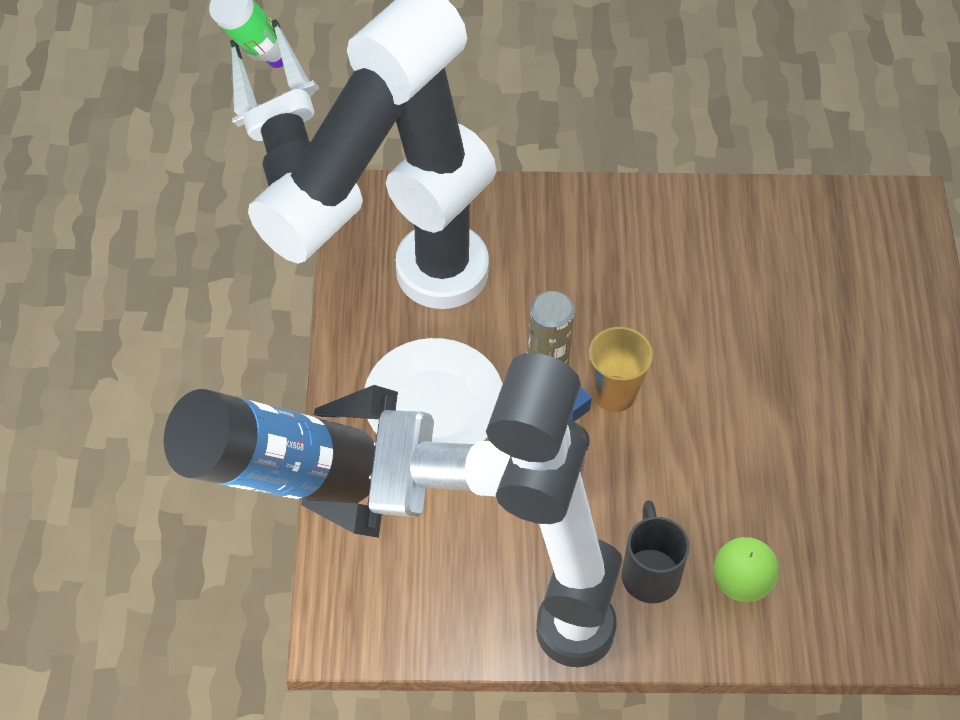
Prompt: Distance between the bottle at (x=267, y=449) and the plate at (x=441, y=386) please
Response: 0.46 meters

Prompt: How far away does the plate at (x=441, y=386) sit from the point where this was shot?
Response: 2.02 meters

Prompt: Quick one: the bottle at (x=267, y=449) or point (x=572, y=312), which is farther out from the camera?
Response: point (x=572, y=312)

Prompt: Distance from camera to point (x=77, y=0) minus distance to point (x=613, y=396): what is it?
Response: 1.34 meters

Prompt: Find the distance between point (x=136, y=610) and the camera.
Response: 2.58 meters

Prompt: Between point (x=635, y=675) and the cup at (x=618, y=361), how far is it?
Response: 0.40 meters

